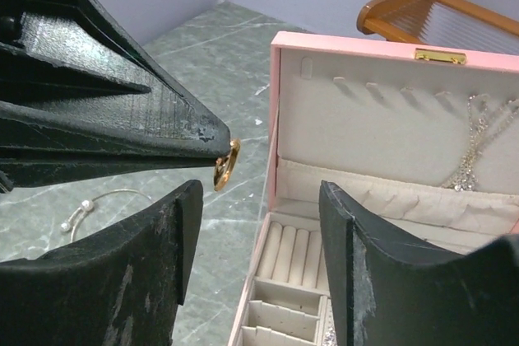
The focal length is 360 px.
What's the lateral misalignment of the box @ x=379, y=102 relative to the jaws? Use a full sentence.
The side offset from the fingertips to the box @ x=379, y=102 works out to 9 centimeters right.

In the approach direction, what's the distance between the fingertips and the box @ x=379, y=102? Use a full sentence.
Along the gripper's pointing direction, the box @ x=379, y=102 lies ahead of the fingertips by 12 centimeters.

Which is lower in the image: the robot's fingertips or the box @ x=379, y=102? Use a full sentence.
In the image, the robot's fingertips appear lower than the box @ x=379, y=102.

